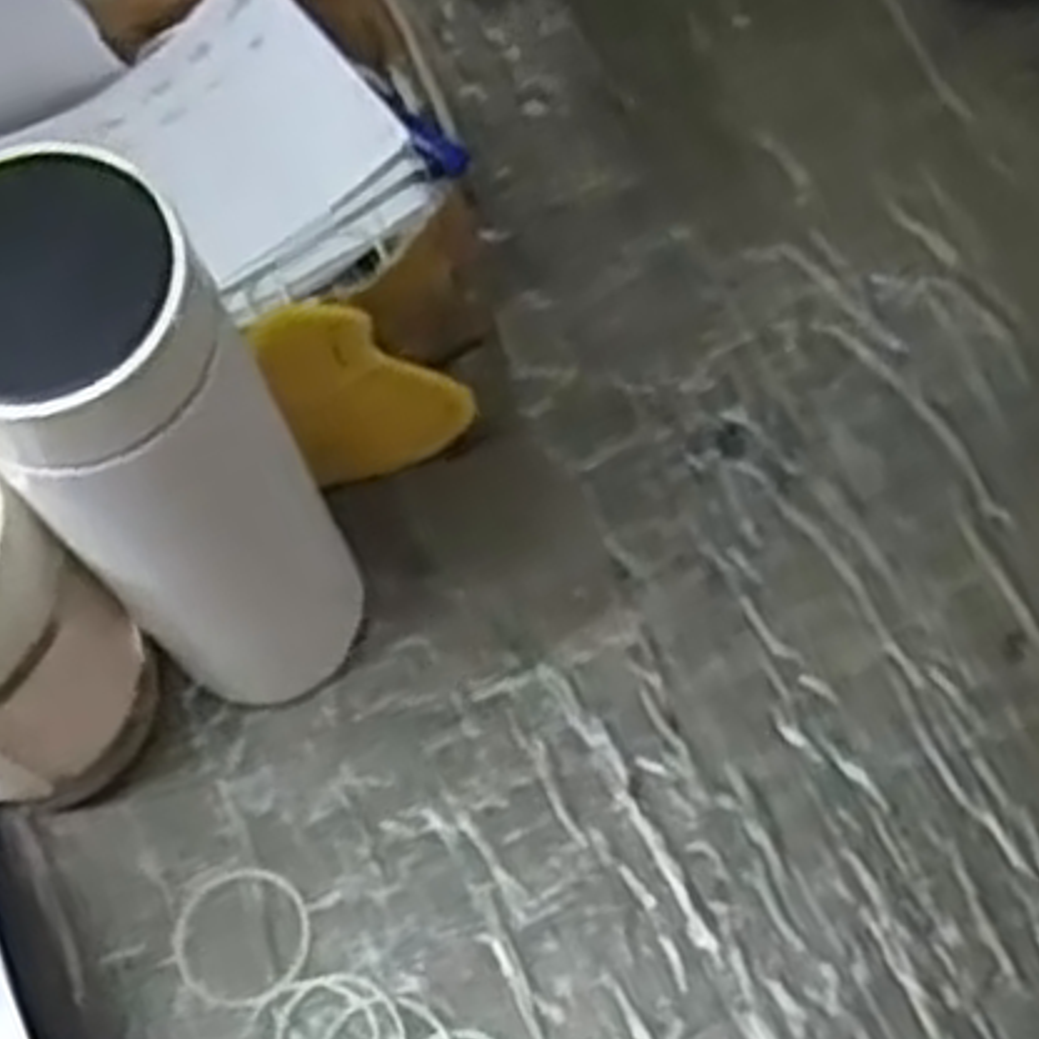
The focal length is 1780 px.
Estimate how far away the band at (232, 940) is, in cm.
54.7
